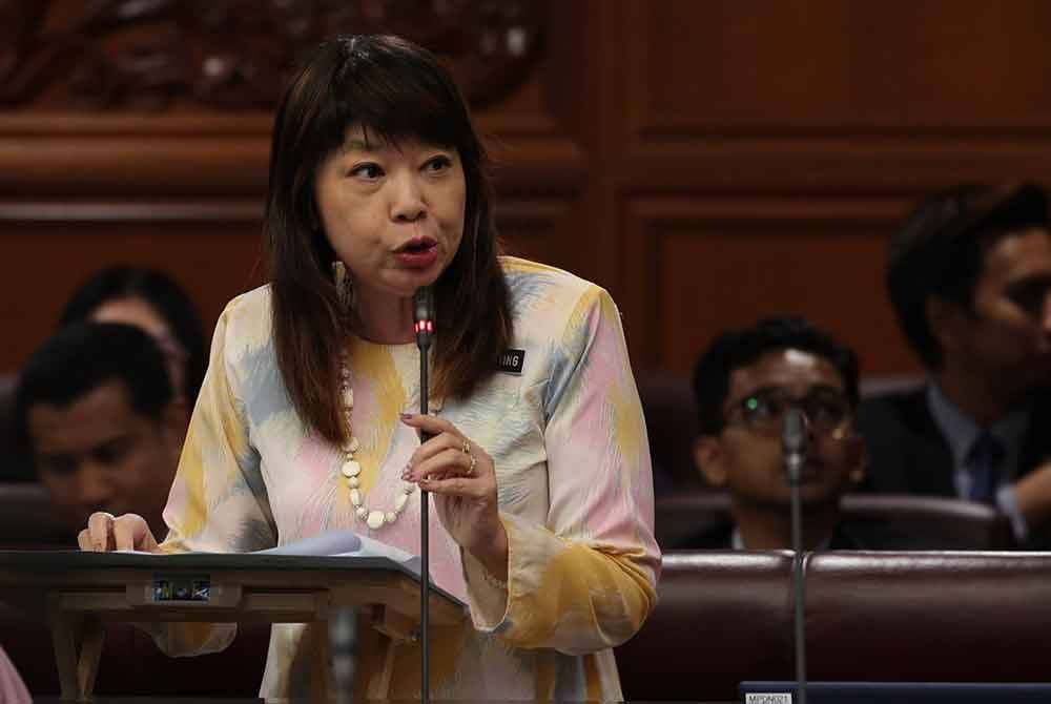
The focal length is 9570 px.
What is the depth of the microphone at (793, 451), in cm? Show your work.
Opposite edges: (795, 407), (791, 486)
True size across the line of sight ≈ 6.4 cm
Size in pixels = √((795 - 791)² + (486 - 407)²) = 79 px
Distance = focal length · true size / size in pixels = 9570 · 6.4 / 79 = 775.3 cm
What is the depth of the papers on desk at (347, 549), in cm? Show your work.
Opposite edges: (257, 551), (420, 571)
True size across the line of sight ≈ 13.4 cm
Size in pixels = √((420 - 257)² + (571 - 551)²) = 164 px
Distance = focal length · true size / size in pixels = 9570 · 13.4 / 164 = 781.9 cm
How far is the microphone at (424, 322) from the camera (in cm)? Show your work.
Opposite edges: (422, 287), (425, 349)
True size across the line of sight ≈ 5.0 cm
Size in pixels = √((425 - 422)² + (349 - 287)²) = 62 px
Distance = focal length · true size / size in pixels = 9570 · 5.0 / 62 = 771.8 cm
